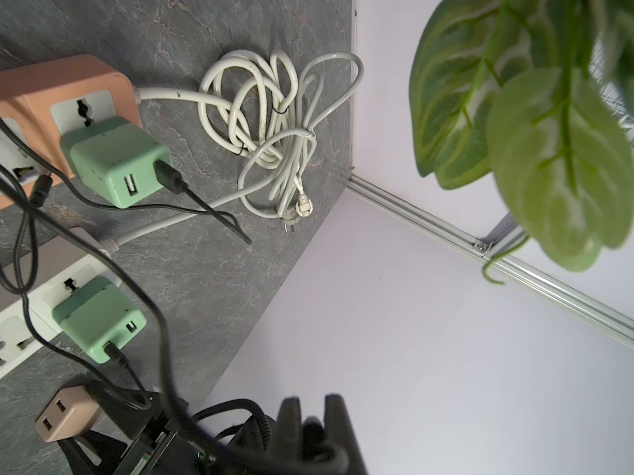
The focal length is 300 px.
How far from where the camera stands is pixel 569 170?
2.76 inches

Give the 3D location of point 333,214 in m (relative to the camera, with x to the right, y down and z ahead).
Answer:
(0.044, -0.061, 0.854)

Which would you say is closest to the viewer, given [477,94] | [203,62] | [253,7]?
[477,94]

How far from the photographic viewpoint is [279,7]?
11.95 inches

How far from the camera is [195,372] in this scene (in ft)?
1.759

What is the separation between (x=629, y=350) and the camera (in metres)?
0.688

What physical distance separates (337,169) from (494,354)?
0.530 m

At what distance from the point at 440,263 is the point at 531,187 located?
2.516ft

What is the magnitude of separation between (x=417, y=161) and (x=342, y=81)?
43.9 centimetres

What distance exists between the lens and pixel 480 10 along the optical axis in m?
0.090

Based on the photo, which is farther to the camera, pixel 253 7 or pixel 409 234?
pixel 409 234

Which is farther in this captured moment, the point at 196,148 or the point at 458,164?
the point at 196,148

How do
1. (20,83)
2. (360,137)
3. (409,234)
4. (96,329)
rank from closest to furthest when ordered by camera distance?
(20,83), (96,329), (360,137), (409,234)

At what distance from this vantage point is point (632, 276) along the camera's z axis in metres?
0.592

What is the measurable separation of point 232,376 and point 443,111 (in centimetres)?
76.0

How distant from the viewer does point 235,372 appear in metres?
0.731

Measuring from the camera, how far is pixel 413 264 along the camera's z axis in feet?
2.595

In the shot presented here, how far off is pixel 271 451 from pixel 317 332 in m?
0.704

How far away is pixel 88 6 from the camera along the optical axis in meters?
0.173

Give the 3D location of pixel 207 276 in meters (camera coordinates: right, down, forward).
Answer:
(-0.155, 0.052, 0.421)

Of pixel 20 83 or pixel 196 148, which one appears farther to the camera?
pixel 196 148

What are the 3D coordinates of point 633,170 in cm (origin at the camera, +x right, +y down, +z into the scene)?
(7.0, -1.4, 7.1)

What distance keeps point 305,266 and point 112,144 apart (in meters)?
0.660
